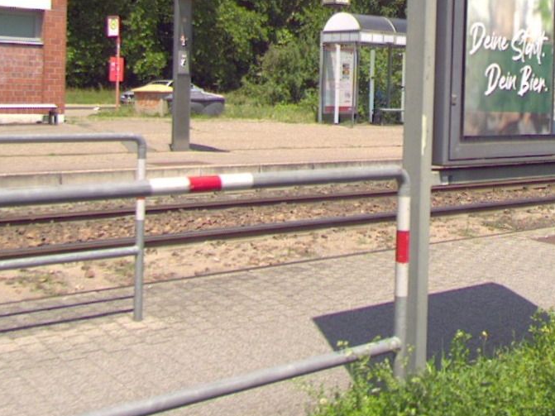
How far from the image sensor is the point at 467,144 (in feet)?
9.30

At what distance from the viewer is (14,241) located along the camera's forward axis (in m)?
7.32

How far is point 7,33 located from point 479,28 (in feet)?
56.5

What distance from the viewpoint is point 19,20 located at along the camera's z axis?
18.4 m

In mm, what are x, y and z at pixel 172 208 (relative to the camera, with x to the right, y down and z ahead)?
(-1112, -13, 9052)

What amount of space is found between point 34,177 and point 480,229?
5.42 meters

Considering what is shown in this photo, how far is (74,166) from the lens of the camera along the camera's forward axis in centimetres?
1083

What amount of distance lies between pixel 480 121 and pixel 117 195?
7904 millimetres

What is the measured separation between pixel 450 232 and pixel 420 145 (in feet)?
18.6

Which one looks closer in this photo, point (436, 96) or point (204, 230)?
point (436, 96)

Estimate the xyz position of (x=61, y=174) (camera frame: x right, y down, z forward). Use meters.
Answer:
(-2.65, -0.43, 10.48)

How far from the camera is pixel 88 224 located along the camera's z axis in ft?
27.2

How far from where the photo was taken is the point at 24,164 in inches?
425

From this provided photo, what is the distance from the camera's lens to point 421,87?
109 inches

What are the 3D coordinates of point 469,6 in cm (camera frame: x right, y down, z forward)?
(68, -68, 279)

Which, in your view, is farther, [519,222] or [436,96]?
[519,222]

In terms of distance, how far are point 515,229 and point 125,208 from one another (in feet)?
13.0

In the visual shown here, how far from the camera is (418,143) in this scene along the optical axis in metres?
2.80

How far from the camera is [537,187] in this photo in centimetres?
1240

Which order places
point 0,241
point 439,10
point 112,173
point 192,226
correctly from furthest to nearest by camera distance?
1. point 112,173
2. point 192,226
3. point 0,241
4. point 439,10

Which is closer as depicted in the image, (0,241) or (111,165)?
(0,241)

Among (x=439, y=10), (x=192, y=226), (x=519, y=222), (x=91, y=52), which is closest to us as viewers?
(x=439, y=10)

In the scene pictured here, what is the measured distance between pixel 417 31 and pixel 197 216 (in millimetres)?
6071
